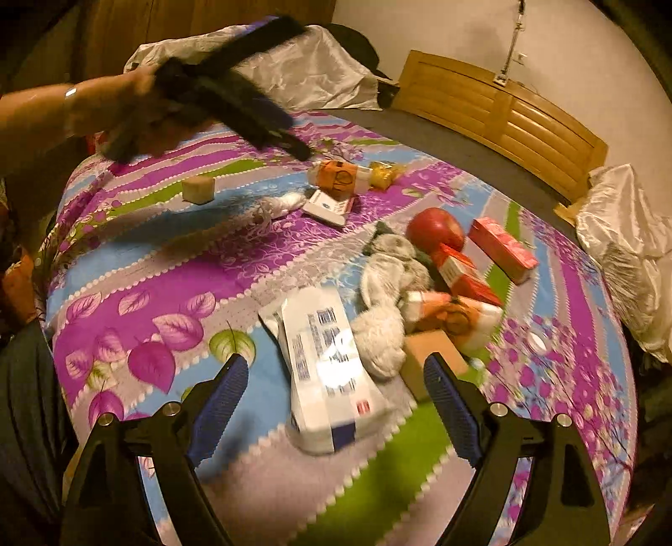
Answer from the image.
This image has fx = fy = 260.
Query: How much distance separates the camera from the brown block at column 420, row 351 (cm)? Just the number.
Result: 18
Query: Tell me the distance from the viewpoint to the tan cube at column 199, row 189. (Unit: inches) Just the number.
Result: 12
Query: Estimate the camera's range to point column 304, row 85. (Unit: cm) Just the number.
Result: 118
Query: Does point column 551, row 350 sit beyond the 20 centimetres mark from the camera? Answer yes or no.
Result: yes
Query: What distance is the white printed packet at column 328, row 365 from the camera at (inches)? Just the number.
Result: 6
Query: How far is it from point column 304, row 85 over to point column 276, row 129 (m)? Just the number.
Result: 1.49
